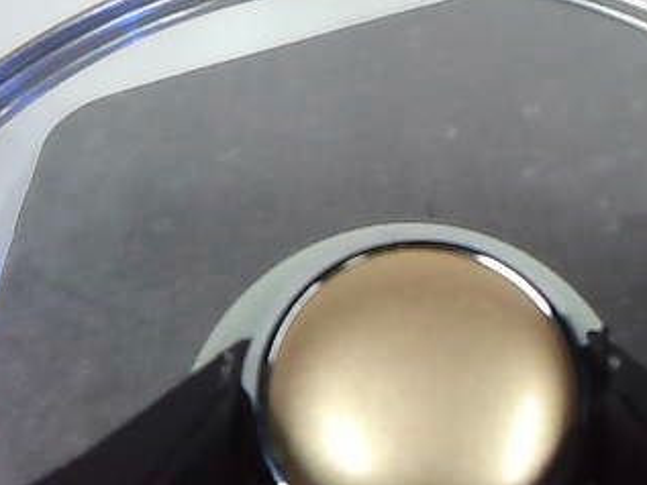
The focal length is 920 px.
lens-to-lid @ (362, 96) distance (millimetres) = 791
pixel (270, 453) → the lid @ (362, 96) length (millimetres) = 697
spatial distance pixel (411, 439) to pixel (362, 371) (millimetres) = 10
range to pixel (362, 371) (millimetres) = 110
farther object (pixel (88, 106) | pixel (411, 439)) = pixel (88, 106)
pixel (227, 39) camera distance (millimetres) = 883
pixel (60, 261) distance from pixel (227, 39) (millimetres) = 266
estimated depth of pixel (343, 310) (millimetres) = 114
